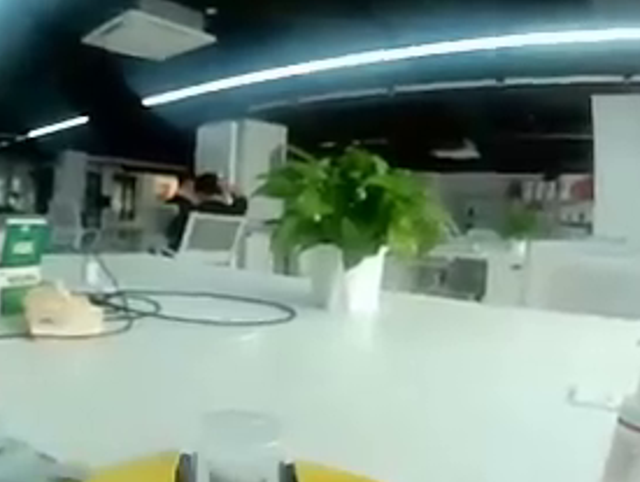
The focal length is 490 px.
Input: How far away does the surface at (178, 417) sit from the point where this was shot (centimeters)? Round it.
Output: 39 cm
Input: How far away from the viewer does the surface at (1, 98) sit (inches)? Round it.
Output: 184 in
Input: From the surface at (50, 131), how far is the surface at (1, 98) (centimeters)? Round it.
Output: 77 cm
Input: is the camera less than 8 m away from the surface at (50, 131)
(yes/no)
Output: Yes
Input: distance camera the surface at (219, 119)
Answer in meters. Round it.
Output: 5.45 m
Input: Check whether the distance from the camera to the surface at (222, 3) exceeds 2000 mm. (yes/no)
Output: Yes
